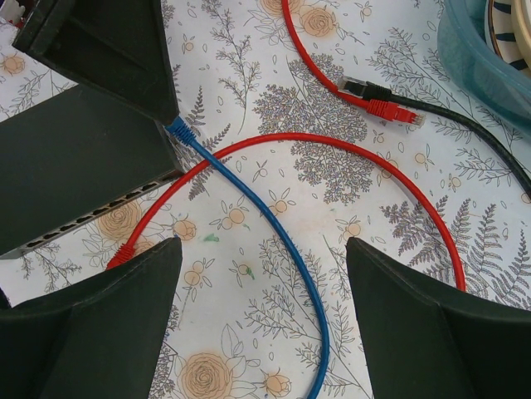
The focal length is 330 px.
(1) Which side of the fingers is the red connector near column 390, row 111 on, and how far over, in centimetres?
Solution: It's 10 cm to the right.
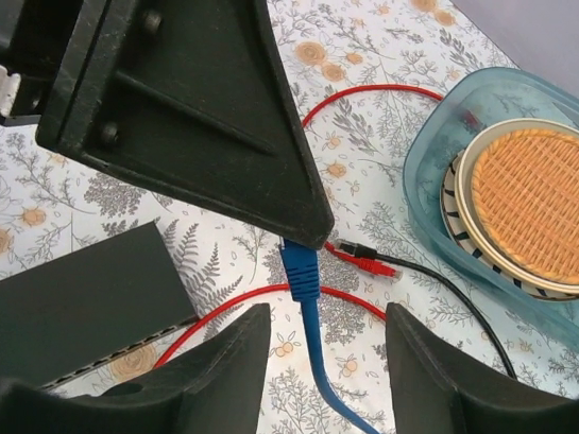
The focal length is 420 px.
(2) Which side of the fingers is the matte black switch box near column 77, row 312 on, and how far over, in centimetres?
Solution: It's 21 cm to the left.
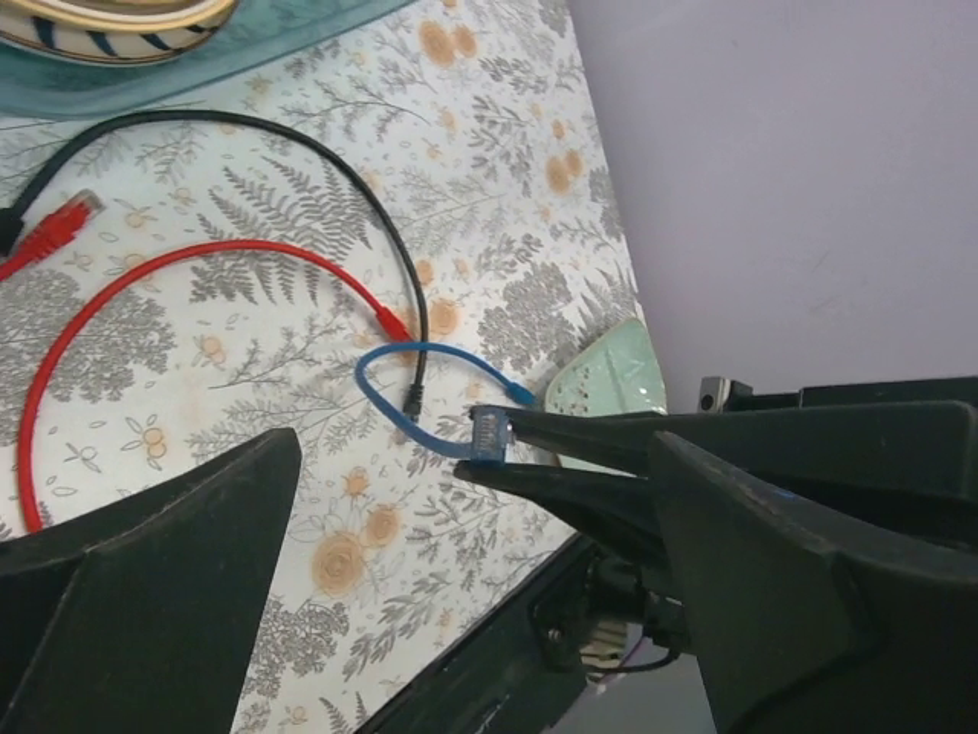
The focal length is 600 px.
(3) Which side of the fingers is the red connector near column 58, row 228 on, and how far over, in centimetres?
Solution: It's 20 cm to the left.
